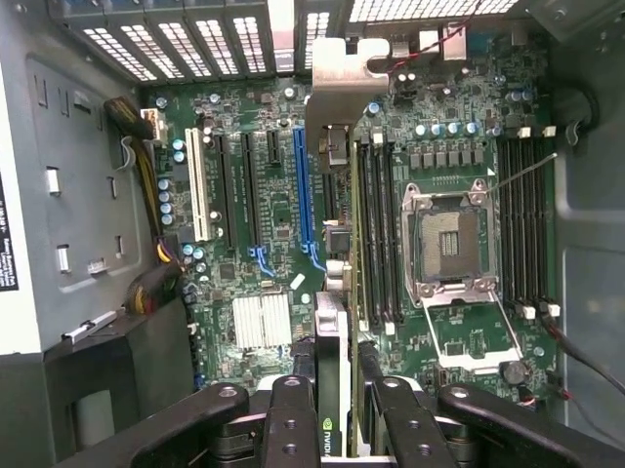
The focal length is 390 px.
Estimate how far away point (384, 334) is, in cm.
31.8
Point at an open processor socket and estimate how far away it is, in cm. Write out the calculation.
Pixel: (452, 239)
Edge pixels: (440, 193), (473, 371)
Size in pixels = sqrt((473 - 440)**2 + (371 - 193)**2) = 181 px
Actual size ~ 13.7 cm
Distance = focal length * actual size / size in pixels = 390 * 13.7 / 181 = 29.5 cm
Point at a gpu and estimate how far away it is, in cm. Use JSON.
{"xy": [333, 323], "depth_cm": 13.9}
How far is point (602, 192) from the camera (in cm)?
27.2
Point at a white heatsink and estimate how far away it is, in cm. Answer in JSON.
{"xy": [262, 320], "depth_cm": 31.0}
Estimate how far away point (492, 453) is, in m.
0.092
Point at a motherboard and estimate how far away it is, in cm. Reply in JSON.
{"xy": [278, 210], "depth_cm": 30.8}
